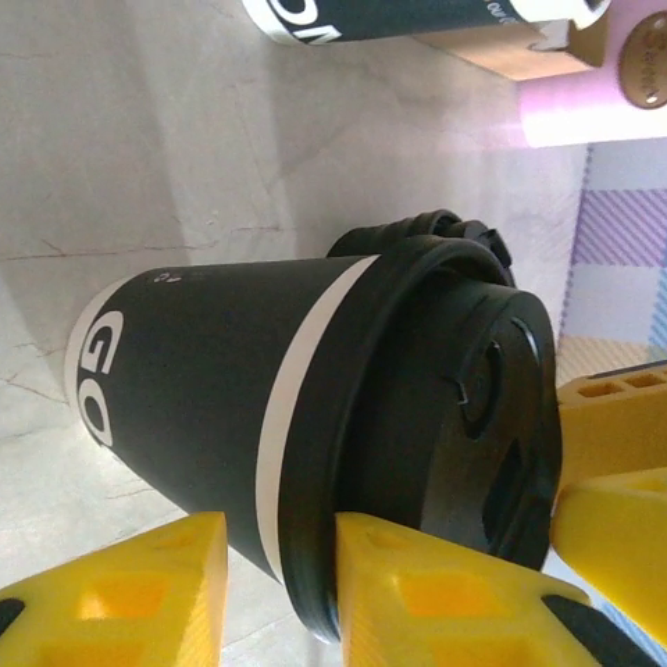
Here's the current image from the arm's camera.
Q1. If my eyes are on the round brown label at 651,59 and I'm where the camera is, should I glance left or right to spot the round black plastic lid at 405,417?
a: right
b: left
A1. b

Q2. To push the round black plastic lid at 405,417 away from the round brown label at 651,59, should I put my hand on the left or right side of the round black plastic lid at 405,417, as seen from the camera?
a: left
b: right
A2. b

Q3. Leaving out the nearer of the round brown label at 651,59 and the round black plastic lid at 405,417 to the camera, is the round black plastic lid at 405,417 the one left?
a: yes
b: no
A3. b

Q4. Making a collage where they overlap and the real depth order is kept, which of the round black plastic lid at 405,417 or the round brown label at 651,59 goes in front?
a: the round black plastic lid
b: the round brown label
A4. a

